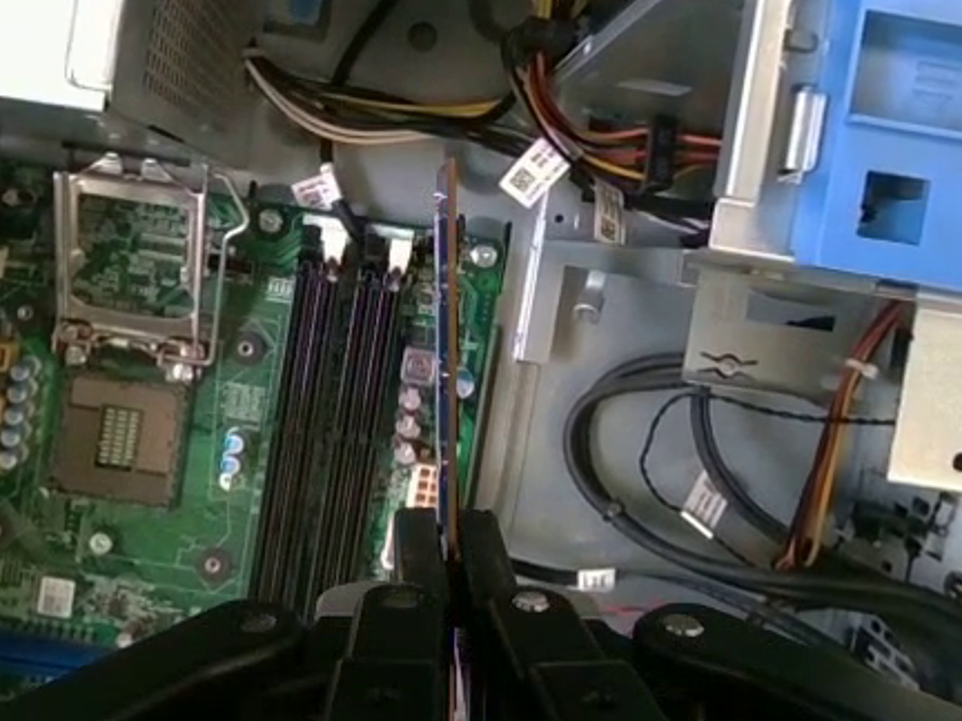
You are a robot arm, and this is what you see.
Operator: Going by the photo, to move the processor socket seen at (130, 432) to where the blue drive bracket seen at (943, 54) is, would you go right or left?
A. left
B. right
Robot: B
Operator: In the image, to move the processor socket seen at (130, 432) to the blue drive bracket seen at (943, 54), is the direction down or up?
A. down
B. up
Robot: B
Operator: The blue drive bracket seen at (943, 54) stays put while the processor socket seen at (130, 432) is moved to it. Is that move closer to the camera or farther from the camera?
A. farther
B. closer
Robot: B
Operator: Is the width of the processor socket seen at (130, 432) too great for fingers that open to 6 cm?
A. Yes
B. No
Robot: B
